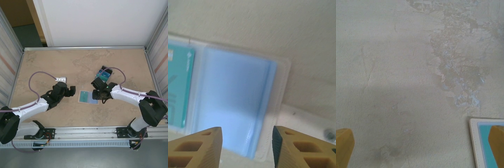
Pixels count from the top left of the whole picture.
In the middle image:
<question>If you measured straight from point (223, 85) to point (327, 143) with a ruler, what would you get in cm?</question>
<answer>9.9 centimeters</answer>
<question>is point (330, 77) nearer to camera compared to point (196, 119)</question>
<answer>Yes</answer>
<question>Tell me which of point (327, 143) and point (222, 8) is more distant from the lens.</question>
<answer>Point (222, 8)</answer>
